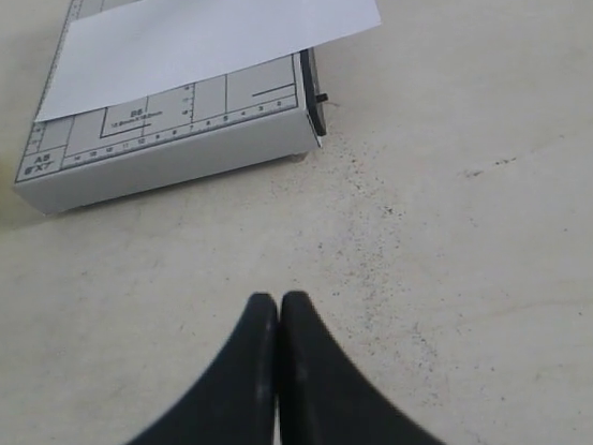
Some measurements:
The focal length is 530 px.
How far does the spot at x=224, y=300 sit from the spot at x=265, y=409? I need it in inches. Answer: ~7.5 in
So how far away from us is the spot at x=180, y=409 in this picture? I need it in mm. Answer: ~74 mm
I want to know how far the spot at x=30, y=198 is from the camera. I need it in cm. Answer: ~30.8 cm
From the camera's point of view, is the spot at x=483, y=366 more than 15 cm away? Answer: yes
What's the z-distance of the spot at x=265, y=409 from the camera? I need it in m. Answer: ~0.076 m
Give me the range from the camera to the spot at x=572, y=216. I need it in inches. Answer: ~9.2 in
